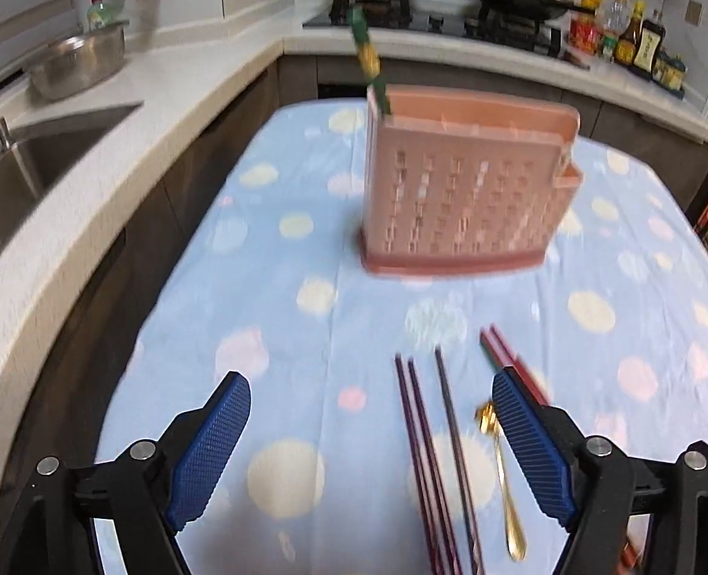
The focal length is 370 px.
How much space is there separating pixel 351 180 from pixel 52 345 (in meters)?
0.35

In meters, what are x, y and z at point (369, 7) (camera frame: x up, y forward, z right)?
(0.784, 0.827, 0.034)

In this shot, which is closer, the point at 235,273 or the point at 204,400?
the point at 204,400

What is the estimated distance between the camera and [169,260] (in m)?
0.45

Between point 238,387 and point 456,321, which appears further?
point 456,321

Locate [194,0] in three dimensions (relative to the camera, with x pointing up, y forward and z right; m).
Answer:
(0.658, 0.612, -0.383)

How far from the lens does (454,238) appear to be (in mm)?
293

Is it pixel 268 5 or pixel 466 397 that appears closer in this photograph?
pixel 466 397

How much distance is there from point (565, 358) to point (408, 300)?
5.68 inches

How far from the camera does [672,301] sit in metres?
0.31

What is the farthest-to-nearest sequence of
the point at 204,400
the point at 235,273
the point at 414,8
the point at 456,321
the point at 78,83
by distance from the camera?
the point at 414,8 > the point at 78,83 > the point at 235,273 > the point at 456,321 > the point at 204,400

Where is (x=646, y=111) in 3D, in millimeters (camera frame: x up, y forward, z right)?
(445, 652, 751)

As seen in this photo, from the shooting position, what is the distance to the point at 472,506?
0.20 meters

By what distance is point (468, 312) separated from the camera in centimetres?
30.0

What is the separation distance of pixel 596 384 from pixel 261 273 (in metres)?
0.30

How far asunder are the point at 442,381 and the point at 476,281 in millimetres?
107

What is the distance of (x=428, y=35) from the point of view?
28.40 inches

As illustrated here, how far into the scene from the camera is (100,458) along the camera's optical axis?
0.21 metres

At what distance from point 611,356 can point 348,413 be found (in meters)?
0.23

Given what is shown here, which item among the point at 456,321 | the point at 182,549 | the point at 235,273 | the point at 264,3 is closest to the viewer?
the point at 182,549

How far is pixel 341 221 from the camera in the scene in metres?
0.36

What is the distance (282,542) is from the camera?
0.19 meters

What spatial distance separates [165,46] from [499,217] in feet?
2.96
